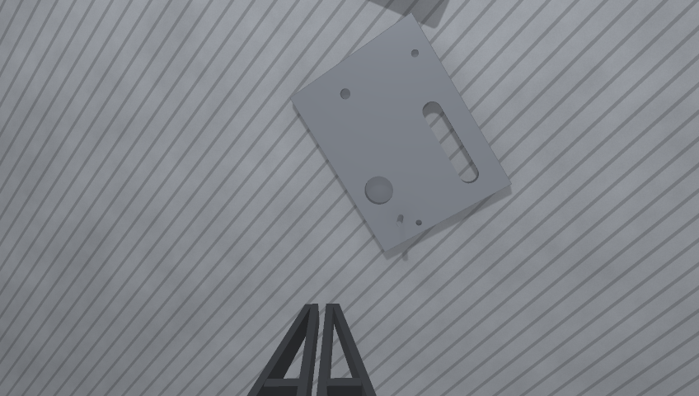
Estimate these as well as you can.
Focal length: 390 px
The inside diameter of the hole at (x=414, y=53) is 0.6 cm.
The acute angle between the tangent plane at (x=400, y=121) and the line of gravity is 90 degrees.
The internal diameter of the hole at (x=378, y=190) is 2.3 cm.
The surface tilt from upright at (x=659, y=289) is 90 degrees.
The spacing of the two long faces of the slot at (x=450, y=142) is 1.4 cm.
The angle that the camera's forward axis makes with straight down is 15 degrees.
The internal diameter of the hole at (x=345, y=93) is 0.8 cm.
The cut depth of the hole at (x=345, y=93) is 0.5 cm.
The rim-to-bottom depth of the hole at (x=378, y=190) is 0.7 cm.
